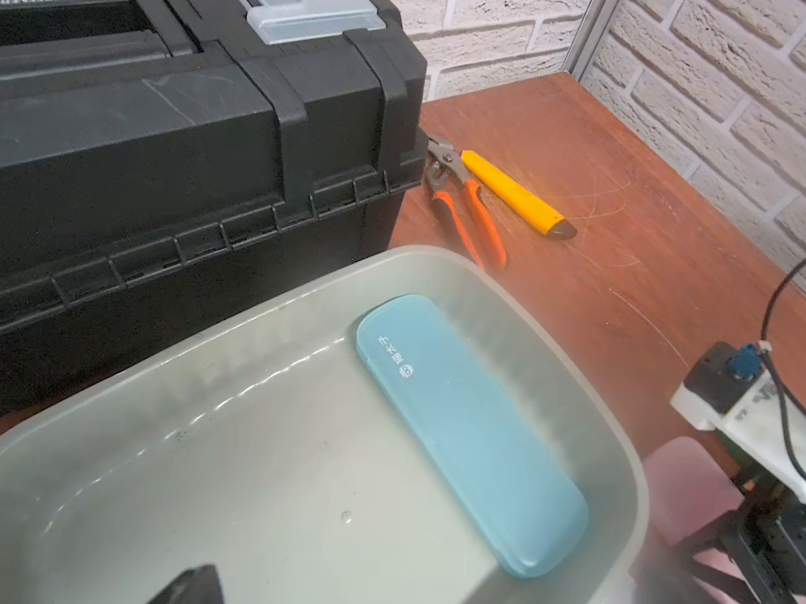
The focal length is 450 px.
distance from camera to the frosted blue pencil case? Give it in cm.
approx. 32.5 centimetres
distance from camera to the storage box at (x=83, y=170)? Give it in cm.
approx. 20.2 centimetres
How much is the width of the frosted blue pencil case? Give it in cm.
approx. 7.7 centimetres
